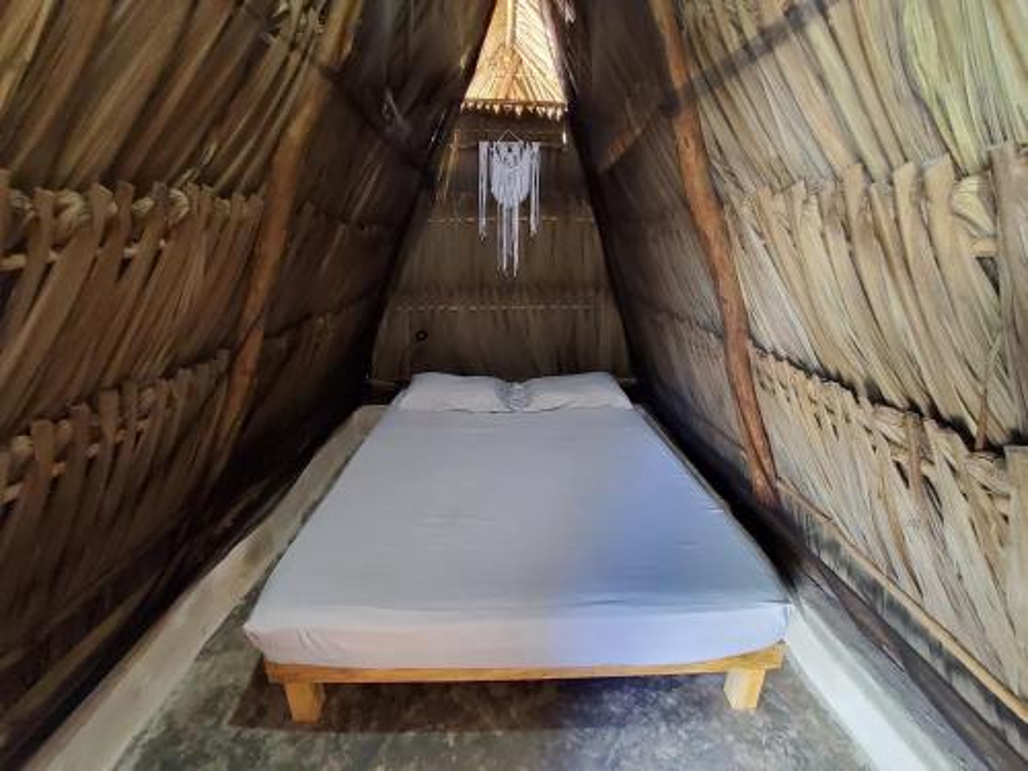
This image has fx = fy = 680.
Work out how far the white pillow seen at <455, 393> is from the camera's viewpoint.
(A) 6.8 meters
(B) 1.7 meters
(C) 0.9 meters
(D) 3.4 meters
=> D
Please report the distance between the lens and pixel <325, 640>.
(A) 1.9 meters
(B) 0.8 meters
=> A
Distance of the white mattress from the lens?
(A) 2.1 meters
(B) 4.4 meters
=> A
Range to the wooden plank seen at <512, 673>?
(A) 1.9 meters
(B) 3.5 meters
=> A
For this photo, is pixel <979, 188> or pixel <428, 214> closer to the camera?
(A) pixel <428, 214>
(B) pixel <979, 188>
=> B
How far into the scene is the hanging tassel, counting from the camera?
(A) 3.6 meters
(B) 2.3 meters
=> A
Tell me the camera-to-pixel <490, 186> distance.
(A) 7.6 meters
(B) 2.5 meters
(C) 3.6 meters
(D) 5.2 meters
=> C
